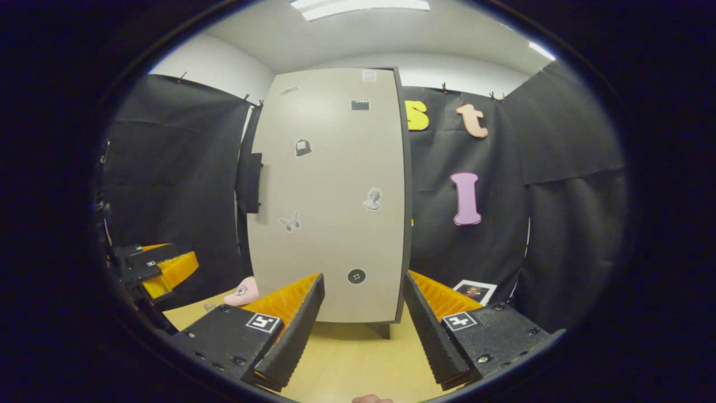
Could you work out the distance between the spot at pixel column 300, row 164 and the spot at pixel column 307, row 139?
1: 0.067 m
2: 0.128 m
1

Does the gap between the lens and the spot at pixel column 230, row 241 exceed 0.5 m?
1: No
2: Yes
2

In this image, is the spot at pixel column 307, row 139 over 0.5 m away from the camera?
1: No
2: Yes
1

